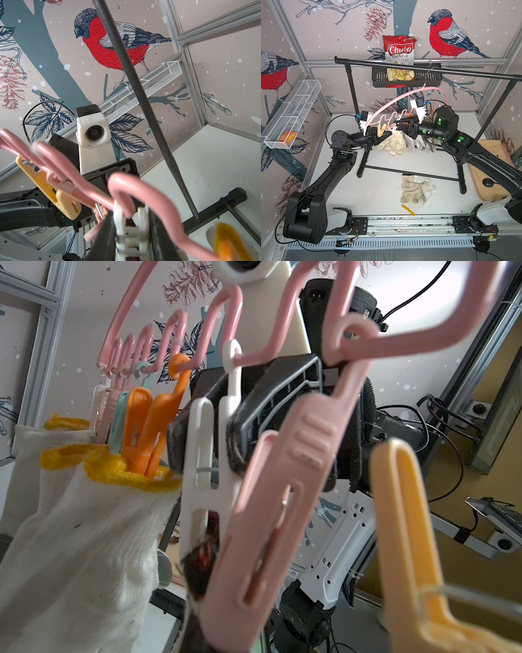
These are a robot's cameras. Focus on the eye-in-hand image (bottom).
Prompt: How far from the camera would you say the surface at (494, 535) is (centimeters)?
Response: 80.6 cm

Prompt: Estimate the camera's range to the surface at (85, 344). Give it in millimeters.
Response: 683 mm

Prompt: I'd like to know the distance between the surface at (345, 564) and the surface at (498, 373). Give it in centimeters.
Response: 63.0 cm

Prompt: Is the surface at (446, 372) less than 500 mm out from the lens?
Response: no

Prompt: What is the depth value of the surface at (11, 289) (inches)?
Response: 18.8 in

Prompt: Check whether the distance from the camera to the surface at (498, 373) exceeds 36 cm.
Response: yes

